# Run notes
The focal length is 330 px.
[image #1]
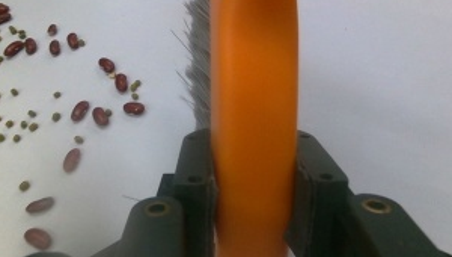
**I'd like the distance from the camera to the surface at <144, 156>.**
7.8 inches.

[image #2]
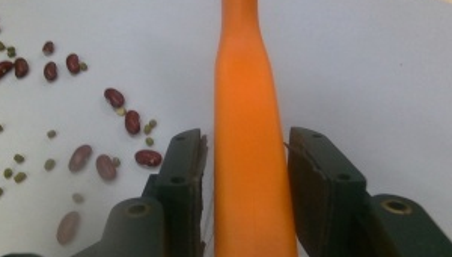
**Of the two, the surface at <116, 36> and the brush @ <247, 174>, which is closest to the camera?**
The brush @ <247, 174>.

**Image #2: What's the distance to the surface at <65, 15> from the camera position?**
9.5 inches.

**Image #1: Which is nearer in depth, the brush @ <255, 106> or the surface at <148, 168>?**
The brush @ <255, 106>.

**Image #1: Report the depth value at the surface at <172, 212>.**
2.7 inches.

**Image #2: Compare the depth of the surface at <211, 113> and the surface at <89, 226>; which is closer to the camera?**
The surface at <89, 226>.

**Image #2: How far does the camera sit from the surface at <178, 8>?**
9.7 inches.

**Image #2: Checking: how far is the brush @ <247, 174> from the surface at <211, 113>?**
4.5 inches.

